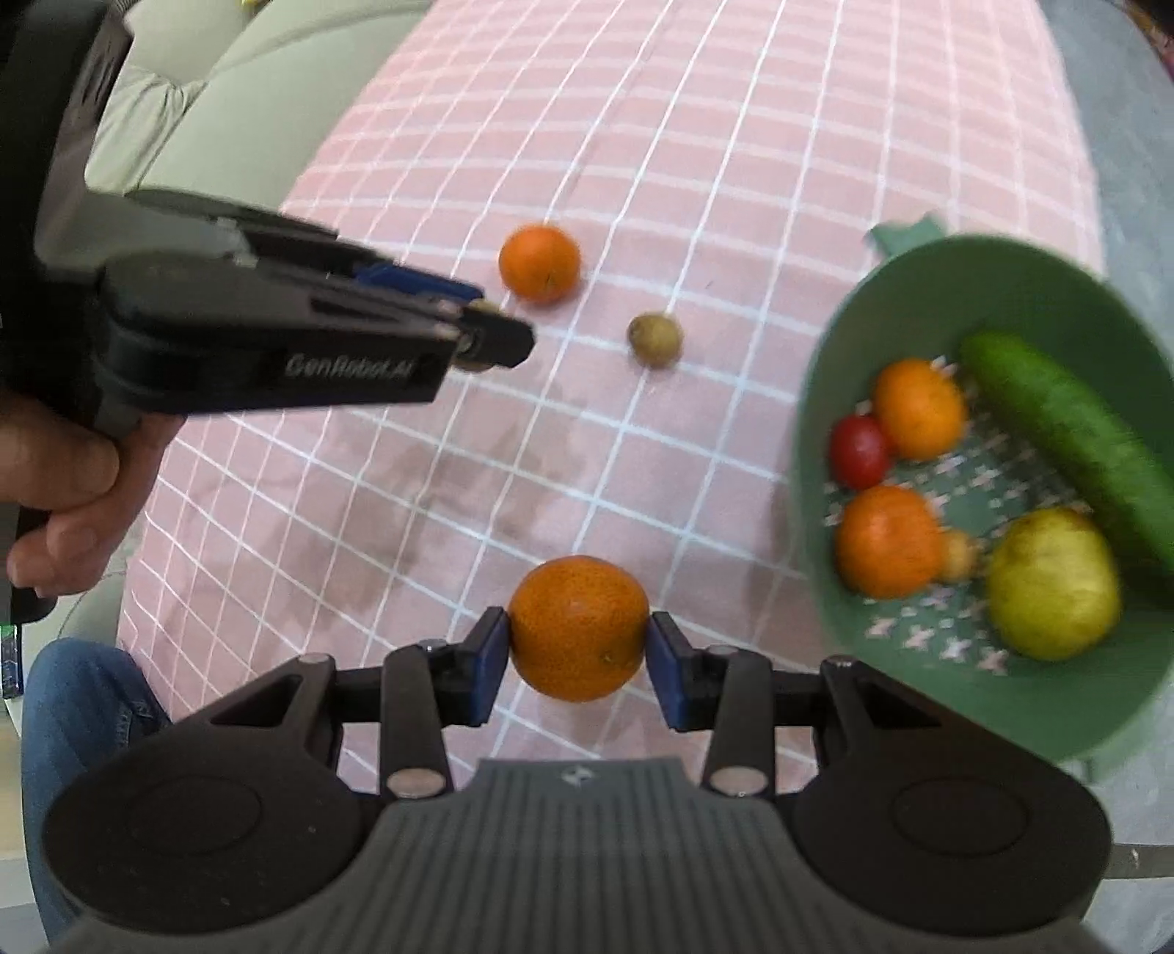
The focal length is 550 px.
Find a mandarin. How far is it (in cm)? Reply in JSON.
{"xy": [579, 628], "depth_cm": 13.2}
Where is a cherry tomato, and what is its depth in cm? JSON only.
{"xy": [858, 450], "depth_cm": 19.8}
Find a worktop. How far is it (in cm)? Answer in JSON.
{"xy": [661, 146], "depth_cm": 28.2}
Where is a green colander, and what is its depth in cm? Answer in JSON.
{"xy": [866, 344], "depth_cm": 18.4}
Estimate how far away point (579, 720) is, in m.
0.241
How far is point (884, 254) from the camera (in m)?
0.162
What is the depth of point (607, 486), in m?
0.256
